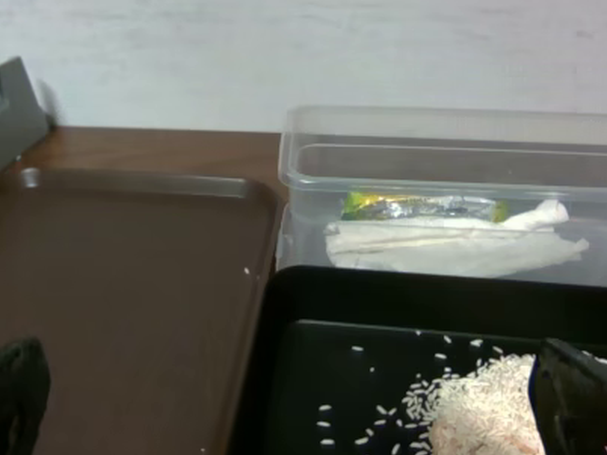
Work out how far the black tray at (335, 309) is from the camera's viewpoint. (in centimeters)
33.1cm
Determine the left-right offset of the black tray at (335, 309) from the fingertips. (in centimeters)
right 3.4cm
